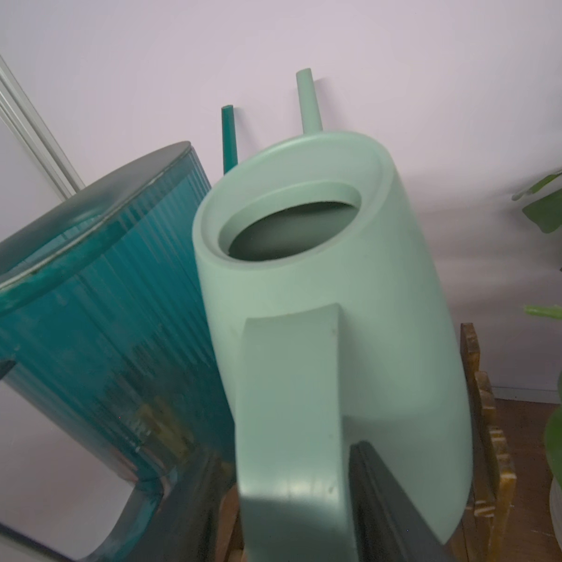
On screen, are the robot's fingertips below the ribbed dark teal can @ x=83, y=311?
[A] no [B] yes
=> B
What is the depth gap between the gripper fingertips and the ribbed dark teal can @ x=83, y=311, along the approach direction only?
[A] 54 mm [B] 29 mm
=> A
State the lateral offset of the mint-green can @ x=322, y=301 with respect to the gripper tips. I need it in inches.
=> 0.5 in to the right
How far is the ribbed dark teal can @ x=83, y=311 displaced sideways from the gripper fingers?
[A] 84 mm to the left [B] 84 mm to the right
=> A
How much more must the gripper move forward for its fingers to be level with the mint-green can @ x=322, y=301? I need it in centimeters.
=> 1.6 cm
